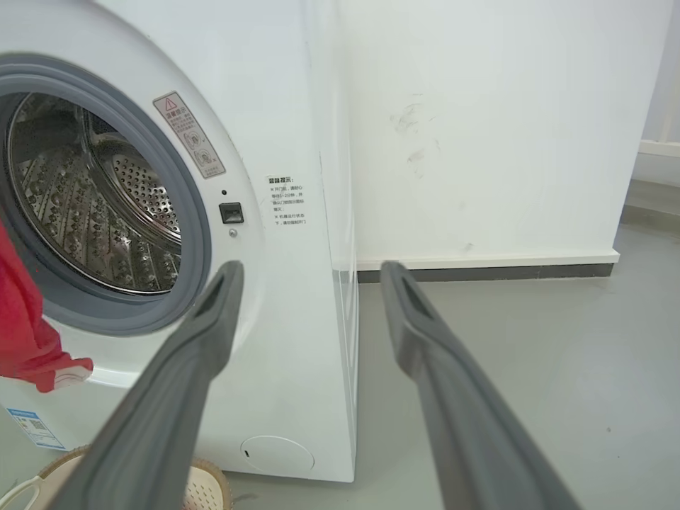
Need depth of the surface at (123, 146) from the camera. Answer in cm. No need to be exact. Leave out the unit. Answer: 72
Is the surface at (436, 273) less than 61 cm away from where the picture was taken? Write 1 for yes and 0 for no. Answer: 0
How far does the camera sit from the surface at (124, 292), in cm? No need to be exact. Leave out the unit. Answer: 53
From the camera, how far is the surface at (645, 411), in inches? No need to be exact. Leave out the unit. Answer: 26
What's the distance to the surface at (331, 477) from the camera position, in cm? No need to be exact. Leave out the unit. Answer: 55
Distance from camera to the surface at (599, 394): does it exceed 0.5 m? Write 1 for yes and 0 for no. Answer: 1
